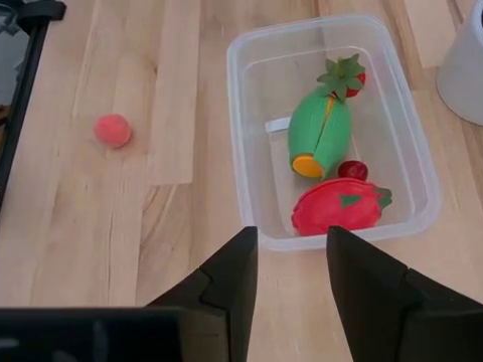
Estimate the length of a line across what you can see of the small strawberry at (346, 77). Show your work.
Physical size ≈ 3.4 cm
Endpoints: (322, 82), (364, 74)
Size in the image = √((364 − 322)² + (82 − 74)²) = 43 px
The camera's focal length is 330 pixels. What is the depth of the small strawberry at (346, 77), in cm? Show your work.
Distance from the camera = focal length × physical size / size in the image = 330 × 3.4 / 43 = 26.1 cm
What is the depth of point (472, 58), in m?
0.258
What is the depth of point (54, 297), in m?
0.279
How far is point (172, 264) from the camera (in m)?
0.280
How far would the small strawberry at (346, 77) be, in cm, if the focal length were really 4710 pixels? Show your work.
Distance from the camera = focal length × physical size / size in the image = 4710 × 3.4 / 43 = 372.4 cm
